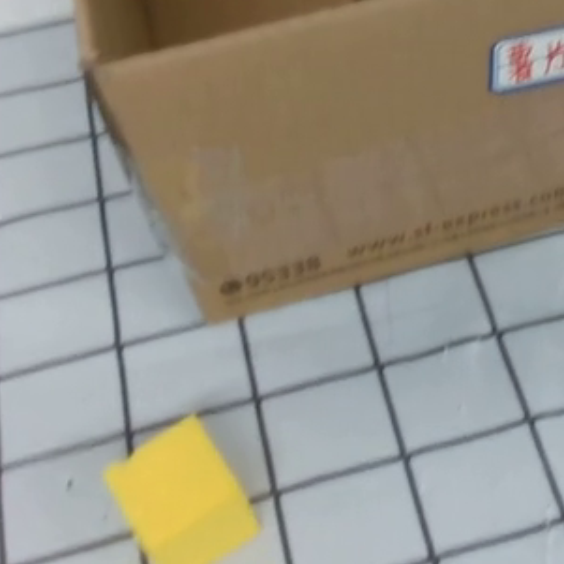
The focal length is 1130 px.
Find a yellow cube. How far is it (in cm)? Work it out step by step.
Location: (182, 503)
Edge pixels: (145, 442), (216, 559)
Span in pixels = √((216 − 145)² + (559 − 442)²) = 137 px
Actual span ≈ 4.8 cm
Distance = focal length × actual span / span in pixels = 1130 × 4.8 / 137 = 39.6 cm
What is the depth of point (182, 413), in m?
0.44
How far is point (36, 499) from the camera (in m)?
0.42
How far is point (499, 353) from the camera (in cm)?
45.0
